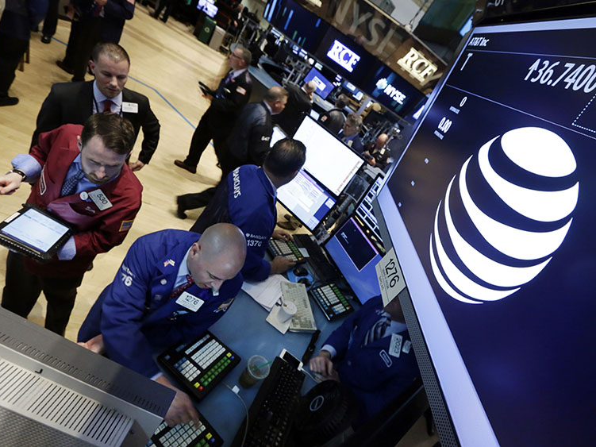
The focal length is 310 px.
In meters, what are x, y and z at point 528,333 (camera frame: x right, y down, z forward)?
(0.42, 0.20, 0.58)

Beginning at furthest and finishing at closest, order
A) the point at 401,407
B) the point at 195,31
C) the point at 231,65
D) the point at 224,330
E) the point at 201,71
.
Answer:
the point at 195,31 > the point at 201,71 > the point at 231,65 > the point at 224,330 > the point at 401,407

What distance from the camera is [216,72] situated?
8606 millimetres

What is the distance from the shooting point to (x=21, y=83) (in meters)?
3.94

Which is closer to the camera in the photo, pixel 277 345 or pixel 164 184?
pixel 277 345

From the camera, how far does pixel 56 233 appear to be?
142cm

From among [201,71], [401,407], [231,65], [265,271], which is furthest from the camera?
[201,71]

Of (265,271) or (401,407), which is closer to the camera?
(401,407)

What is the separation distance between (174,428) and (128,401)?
0.69 m

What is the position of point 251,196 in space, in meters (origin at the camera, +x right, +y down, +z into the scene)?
(-0.29, -0.17, 1.94)

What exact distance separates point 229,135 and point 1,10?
206 cm

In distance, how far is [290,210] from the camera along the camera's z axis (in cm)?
272

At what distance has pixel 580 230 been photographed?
548mm

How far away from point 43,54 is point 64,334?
495 centimetres

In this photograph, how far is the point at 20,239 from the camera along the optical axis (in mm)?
1271

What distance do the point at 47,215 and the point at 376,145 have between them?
613cm

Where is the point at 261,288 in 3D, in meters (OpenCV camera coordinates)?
(-0.23, 0.40, 1.94)

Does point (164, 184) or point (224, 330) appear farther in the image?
point (164, 184)

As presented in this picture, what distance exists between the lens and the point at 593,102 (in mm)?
581

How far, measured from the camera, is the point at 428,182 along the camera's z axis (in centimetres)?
110

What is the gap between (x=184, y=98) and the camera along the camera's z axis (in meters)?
6.27

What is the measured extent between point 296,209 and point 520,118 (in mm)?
2024

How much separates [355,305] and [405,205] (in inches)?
44.7
